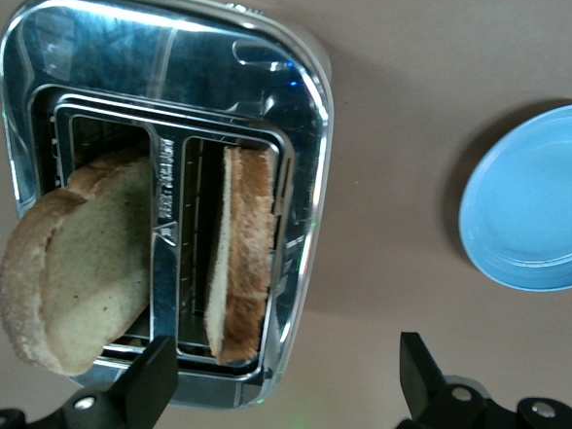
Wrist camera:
**To get the toaster out of the picture by the shortest sideways route, do I slide it left or right?
A: left
B: right**
A

**For the blue plate @ (541, 220) to be deleted by the crop, which half of the frame should be trimmed off, left or right?
A: right
B: left**
A

**Suppose the picture is rotated 180 degrees. Which side of the gripper would the toaster then be on, right or left?
A: right
B: left**
A

